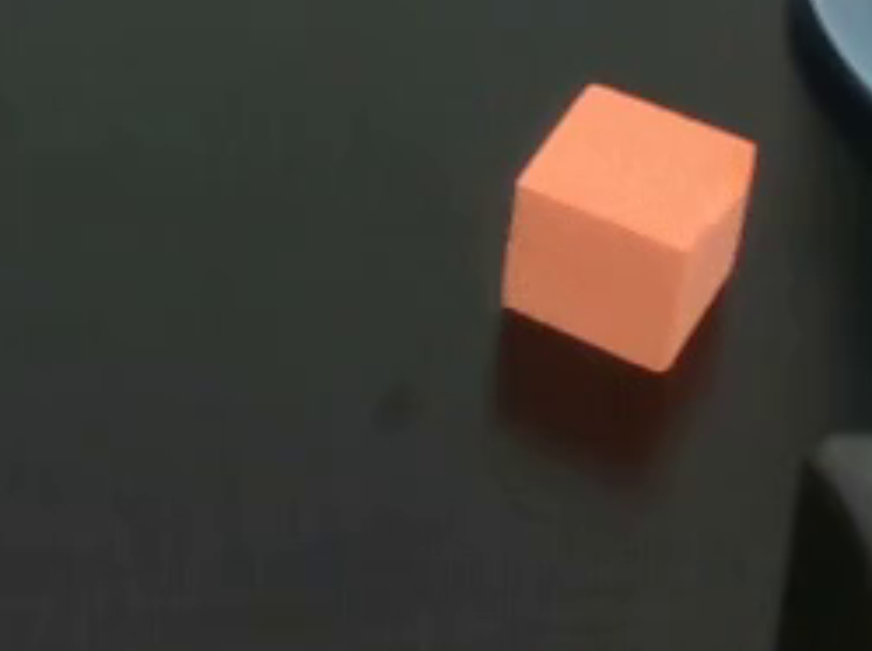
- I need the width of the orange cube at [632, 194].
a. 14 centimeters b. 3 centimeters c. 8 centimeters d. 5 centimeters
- d
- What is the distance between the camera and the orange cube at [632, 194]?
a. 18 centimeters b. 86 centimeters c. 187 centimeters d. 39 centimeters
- d
